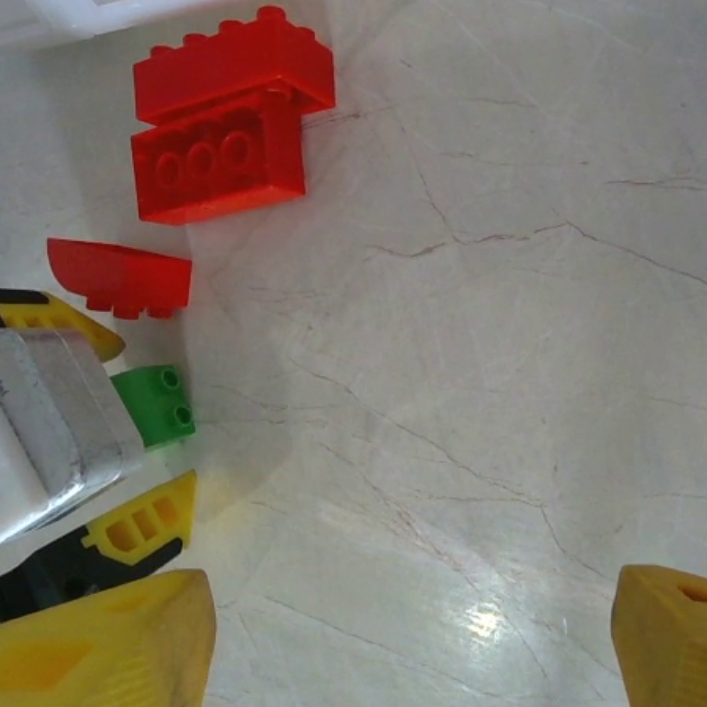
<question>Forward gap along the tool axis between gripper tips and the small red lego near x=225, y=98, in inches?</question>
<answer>6.0in</answer>
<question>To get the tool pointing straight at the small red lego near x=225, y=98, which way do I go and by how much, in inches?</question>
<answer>left by 2.4in, up by 2.5in</answer>
